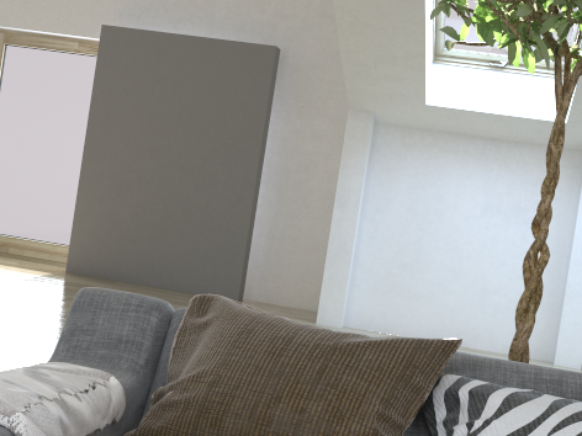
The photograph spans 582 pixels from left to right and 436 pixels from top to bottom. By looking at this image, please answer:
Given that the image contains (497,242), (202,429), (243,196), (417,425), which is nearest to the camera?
(202,429)

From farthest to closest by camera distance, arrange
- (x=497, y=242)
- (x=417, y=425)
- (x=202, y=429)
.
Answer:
(x=497, y=242) → (x=417, y=425) → (x=202, y=429)

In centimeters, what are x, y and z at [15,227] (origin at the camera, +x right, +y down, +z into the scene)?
(-264, 9, 1044)

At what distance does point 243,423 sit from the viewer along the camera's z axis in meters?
1.92

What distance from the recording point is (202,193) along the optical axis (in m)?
9.57

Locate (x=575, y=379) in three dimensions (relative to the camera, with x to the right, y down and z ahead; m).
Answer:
(0.55, 0.31, 2.11)

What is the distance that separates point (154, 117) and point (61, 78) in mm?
1293

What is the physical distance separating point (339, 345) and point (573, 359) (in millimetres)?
6671

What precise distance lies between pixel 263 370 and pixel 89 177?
8.00 metres

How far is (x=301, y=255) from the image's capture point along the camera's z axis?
972 centimetres

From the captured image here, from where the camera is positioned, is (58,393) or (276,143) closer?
(58,393)

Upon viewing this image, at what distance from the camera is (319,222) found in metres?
9.69

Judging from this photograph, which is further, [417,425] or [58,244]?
[58,244]

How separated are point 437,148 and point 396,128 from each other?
14.2 inches

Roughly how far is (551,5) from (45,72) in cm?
863

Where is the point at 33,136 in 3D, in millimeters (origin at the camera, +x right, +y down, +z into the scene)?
(-2453, -781, 10421)

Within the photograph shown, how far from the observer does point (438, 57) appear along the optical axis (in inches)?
326

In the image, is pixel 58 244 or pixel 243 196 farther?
pixel 58 244

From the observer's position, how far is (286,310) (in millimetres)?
9333

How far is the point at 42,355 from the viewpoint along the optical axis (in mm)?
5368

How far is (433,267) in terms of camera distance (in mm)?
8668

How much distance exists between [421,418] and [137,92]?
26.0ft

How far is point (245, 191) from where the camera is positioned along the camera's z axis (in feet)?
31.2
